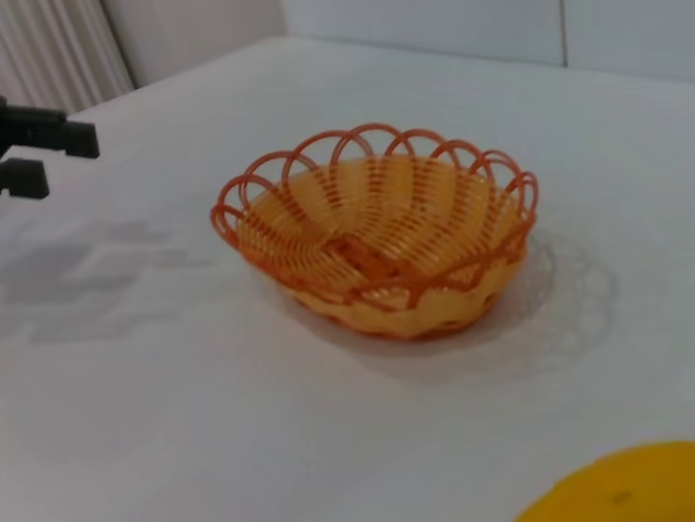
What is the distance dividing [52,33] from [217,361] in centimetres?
156.1

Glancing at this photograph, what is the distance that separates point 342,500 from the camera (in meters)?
0.258

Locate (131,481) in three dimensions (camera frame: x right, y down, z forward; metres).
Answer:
(-0.081, 0.083, 0.292)

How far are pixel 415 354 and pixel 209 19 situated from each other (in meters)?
1.160

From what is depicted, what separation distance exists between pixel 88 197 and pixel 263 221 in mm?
210

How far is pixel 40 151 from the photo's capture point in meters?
0.693

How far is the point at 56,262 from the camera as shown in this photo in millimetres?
479

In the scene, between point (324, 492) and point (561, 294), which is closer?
point (324, 492)

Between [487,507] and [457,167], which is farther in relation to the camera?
[457,167]

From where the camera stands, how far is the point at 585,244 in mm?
358

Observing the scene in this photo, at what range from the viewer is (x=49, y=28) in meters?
1.687

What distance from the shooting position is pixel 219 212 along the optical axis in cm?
39.4

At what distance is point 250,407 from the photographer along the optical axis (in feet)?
1.024

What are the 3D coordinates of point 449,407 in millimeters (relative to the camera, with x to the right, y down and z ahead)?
(38, 54, 284)

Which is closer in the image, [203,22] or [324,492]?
[324,492]

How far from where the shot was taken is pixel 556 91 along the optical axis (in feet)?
1.743

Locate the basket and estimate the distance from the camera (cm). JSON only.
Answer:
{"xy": [375, 229], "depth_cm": 40.2}

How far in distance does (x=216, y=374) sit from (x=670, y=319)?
188 mm
